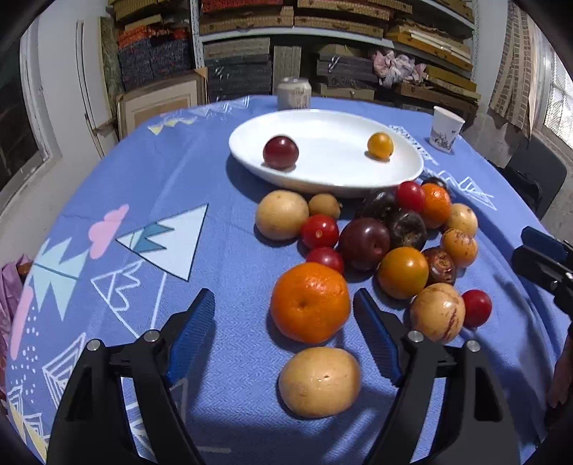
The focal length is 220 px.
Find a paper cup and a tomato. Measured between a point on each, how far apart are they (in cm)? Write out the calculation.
Paper cup: pixel (446, 123), depth ≈ 29.7 cm
Tomato: pixel (319, 231), depth ≈ 16.0 cm
Gap across the image ≈ 36.2 cm
Depth gap = 29.7 - 16.0 = 13.7 cm
Straight-line distance = √(gap across the image² + depth gap²) = √(36.2² + 13.7²) = 38.7 cm
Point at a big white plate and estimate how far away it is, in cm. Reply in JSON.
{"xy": [333, 164], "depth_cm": 26.3}
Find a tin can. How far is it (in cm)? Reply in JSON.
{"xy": [293, 91], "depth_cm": 33.2}
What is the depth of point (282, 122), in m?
0.331
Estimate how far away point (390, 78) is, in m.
0.918
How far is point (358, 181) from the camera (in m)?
0.234
